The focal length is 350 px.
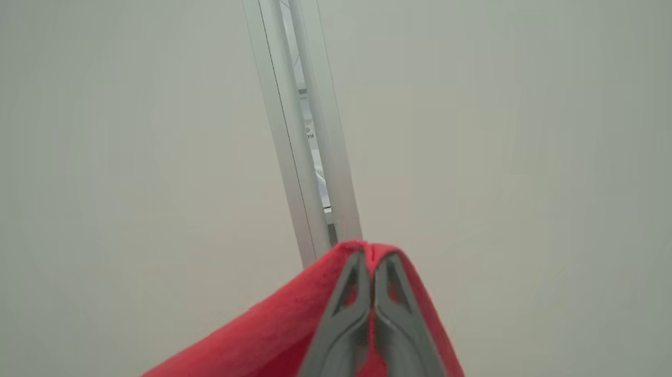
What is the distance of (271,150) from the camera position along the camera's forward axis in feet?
1.30

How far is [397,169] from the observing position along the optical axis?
0.37 meters

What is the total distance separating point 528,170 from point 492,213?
5.4 cm

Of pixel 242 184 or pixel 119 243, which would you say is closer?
pixel 242 184

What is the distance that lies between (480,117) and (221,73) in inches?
10.70

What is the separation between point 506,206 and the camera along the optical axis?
338mm

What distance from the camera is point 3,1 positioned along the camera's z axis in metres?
0.42

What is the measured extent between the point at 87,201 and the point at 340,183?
31.6 centimetres

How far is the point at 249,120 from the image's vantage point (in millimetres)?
398

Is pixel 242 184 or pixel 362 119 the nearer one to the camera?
pixel 362 119

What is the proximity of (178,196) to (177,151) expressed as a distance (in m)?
0.05

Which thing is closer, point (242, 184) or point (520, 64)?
point (520, 64)

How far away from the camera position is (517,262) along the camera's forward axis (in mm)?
342

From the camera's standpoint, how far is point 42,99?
43.7 cm

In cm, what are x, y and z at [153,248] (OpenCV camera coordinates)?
(-22.4, 7.5, 43.6)

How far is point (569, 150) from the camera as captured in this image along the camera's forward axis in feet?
1.03

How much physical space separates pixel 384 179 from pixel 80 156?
1.192 feet

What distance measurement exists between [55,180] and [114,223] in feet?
0.29

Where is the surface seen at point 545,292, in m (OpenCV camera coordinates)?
(0.222, 0.109, 0.335)

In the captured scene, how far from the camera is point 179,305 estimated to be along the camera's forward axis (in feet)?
1.44

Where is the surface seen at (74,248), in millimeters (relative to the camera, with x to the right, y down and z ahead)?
(-332, 78, 456)
